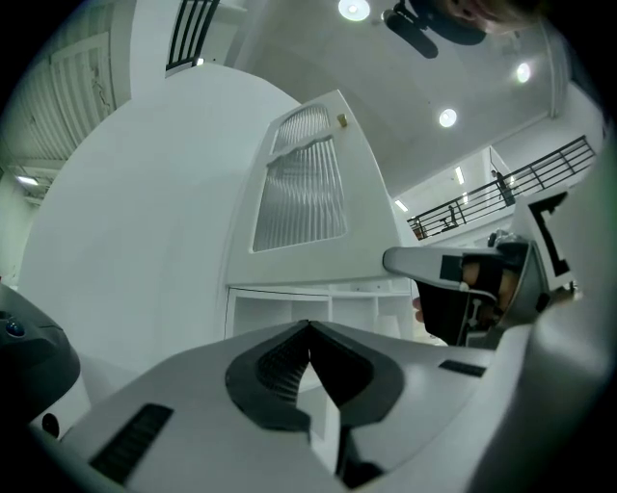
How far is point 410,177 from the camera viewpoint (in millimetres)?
3953

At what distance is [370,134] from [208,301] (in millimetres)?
5266

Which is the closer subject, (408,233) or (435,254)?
(435,254)

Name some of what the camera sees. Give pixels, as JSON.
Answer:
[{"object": "door", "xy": [304, 194]}]

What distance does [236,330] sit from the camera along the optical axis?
0.458m

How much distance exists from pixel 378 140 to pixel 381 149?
332 millimetres

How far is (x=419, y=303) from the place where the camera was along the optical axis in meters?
0.134

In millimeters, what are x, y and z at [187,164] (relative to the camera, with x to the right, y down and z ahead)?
(-580, -402, 525)

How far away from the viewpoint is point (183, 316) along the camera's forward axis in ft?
1.265

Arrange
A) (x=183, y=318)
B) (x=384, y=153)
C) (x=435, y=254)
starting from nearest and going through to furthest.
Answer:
(x=435, y=254) < (x=183, y=318) < (x=384, y=153)

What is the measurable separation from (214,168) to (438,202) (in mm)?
6461

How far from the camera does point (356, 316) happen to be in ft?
2.723

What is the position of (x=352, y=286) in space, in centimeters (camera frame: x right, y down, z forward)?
(26.6, 23.5, 83.4)

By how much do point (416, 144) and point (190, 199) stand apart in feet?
16.830

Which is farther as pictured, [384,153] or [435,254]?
[384,153]

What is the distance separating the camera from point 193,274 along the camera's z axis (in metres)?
0.447

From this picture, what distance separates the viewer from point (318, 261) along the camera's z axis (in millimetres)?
186

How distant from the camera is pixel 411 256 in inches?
4.59
